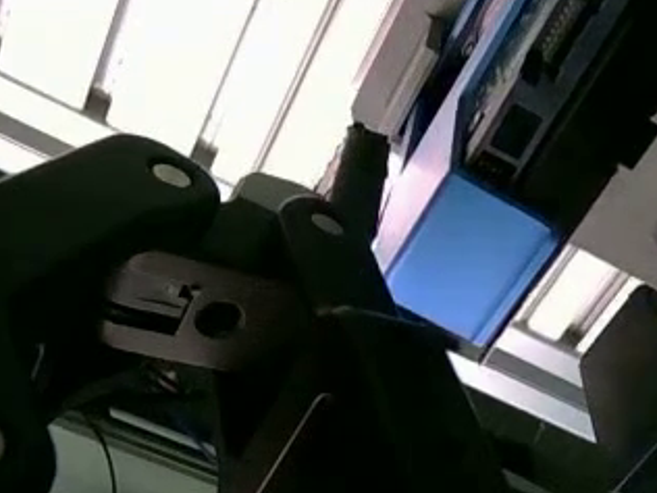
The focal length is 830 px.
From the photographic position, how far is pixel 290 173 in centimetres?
30.7

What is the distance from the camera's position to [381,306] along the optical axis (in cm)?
10.1

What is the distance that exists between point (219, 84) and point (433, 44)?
3.13 inches

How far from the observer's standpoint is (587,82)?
0.12m

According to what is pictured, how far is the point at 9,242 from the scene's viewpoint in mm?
87

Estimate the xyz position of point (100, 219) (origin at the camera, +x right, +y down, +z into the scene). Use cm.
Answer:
(-2.5, -0.3, 9.5)

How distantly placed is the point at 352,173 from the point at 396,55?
0.468 ft

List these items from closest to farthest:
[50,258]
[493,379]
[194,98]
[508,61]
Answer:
[50,258]
[508,61]
[194,98]
[493,379]

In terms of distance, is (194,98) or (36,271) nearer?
(36,271)

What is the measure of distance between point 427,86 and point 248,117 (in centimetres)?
7.6

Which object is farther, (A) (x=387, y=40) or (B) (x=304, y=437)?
(A) (x=387, y=40)

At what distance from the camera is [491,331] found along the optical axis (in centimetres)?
14.3

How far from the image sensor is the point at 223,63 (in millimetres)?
291

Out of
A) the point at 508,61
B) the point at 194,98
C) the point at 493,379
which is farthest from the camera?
the point at 493,379

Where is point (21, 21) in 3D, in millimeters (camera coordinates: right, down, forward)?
(-101, -74, 296)

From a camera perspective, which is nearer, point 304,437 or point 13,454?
point 13,454

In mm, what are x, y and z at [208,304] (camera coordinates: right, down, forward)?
(-14, 7, 102)

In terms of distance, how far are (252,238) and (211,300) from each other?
0.01 metres

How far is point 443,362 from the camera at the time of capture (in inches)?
3.46

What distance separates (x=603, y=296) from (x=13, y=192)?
0.26m

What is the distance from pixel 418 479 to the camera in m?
0.07

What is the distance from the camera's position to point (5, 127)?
31.6 cm

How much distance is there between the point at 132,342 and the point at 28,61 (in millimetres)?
227
